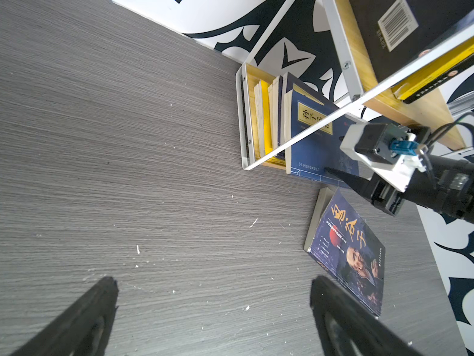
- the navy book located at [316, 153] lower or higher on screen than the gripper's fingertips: higher
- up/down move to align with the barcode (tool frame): 4.8 inches up
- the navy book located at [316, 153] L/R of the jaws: right
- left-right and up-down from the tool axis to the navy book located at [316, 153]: 7.0 inches to the right, 1.4 inches down
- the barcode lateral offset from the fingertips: 7.4 inches to the right
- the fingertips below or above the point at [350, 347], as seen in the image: above
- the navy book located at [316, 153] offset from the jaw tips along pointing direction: 9.9 inches
